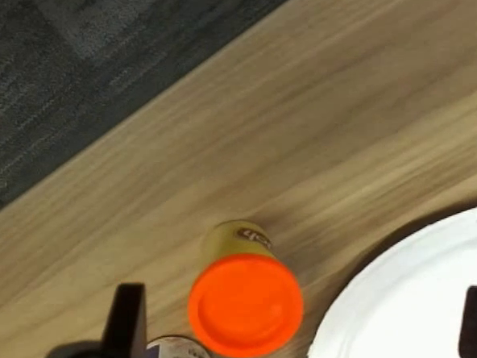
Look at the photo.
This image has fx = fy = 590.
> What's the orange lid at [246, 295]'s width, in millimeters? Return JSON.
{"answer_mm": 50}
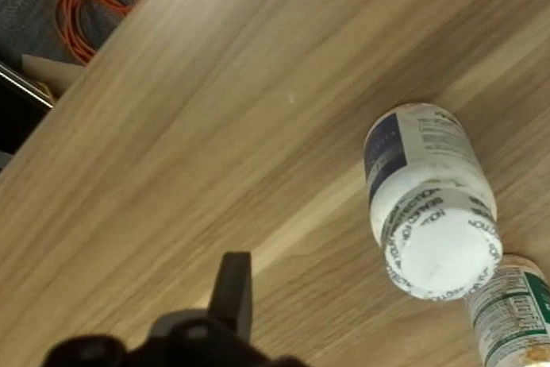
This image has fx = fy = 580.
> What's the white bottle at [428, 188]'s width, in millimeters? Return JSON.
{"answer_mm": 43}
